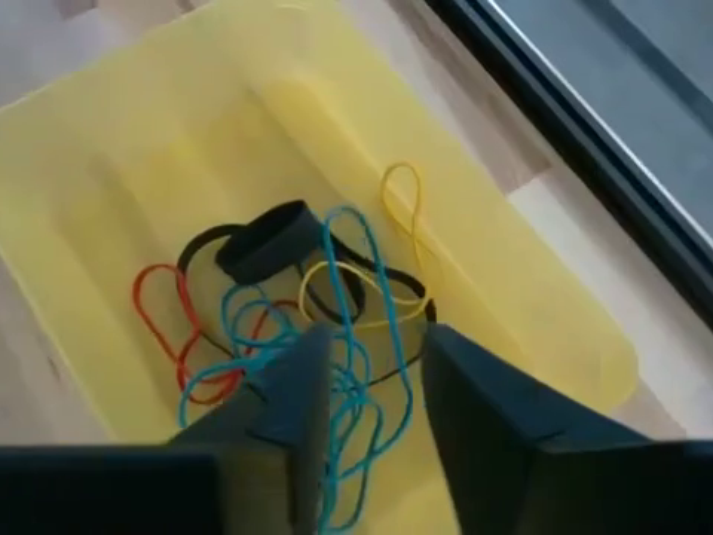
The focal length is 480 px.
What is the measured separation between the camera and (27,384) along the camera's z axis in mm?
233

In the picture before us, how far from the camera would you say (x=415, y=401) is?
9.80 inches

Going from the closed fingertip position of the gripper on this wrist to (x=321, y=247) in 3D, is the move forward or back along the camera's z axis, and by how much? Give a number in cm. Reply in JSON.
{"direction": "forward", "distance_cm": 13.8}

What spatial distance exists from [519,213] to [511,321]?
0.196 ft

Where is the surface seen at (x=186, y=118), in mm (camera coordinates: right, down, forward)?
(-98, -86, 275)

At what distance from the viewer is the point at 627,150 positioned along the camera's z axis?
288 mm

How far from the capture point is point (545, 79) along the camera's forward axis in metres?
0.30

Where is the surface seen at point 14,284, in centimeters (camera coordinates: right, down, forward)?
(-18.0, 0.9, 24.6)

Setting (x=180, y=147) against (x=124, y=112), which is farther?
(x=180, y=147)

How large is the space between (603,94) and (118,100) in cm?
152.8

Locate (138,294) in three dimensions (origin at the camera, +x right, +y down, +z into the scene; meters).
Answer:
(-0.114, 0.014, 0.250)

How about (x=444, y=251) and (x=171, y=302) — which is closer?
(x=171, y=302)

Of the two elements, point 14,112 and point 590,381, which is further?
point 590,381

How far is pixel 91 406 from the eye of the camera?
0.23 m

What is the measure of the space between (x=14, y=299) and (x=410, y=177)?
22.4cm

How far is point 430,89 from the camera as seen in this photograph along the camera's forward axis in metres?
0.30

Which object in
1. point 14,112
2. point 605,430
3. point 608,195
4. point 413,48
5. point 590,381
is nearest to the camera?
point 605,430

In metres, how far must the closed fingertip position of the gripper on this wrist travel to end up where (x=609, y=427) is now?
0.05

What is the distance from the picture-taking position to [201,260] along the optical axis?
25.6 cm

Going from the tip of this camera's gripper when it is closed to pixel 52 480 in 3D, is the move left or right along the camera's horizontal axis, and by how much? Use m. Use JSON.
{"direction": "left", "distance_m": 0.028}

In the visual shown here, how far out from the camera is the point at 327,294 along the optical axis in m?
0.25

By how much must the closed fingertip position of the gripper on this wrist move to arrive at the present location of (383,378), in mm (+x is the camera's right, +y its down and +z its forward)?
(7, 38, 138)

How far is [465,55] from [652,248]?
164 mm

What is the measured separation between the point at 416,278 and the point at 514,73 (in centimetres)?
14.4

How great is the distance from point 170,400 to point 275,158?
14.4 cm

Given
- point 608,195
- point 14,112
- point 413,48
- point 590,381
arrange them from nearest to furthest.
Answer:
point 14,112
point 590,381
point 608,195
point 413,48

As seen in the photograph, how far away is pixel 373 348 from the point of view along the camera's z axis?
0.25 metres
